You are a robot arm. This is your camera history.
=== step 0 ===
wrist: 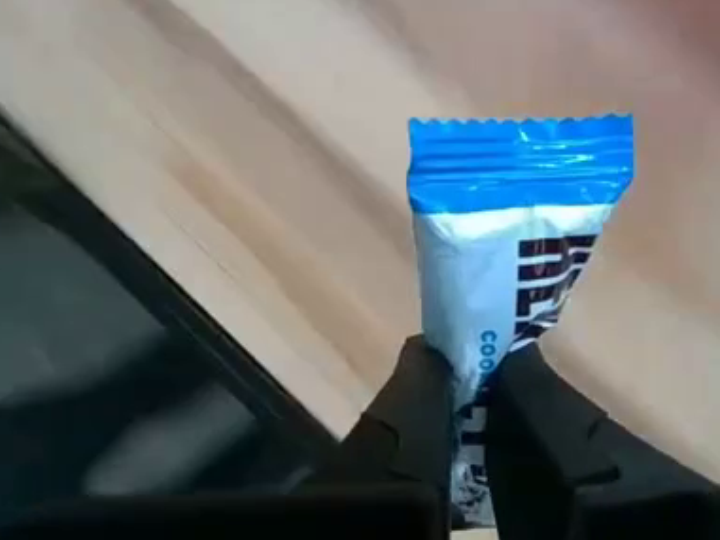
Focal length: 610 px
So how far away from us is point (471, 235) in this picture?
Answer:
about 8.3 centimetres
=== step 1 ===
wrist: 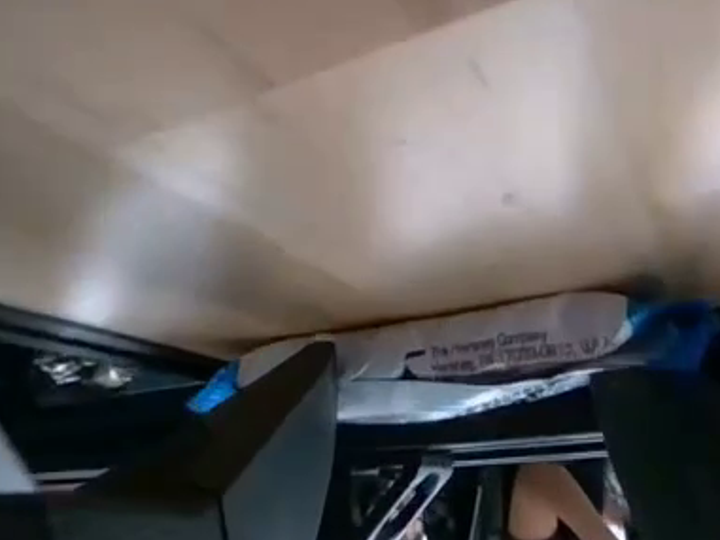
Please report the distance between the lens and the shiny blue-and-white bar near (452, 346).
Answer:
about 10.0 centimetres
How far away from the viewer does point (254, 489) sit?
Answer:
about 6.7 centimetres
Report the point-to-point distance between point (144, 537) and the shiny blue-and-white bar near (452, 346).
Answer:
about 6.2 centimetres
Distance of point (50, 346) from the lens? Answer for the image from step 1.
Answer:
about 10.9 centimetres
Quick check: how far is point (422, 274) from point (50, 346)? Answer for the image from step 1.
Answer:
about 6.7 centimetres
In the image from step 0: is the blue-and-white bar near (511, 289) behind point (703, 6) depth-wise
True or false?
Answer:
false
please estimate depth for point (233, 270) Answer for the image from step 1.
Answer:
about 8.2 centimetres
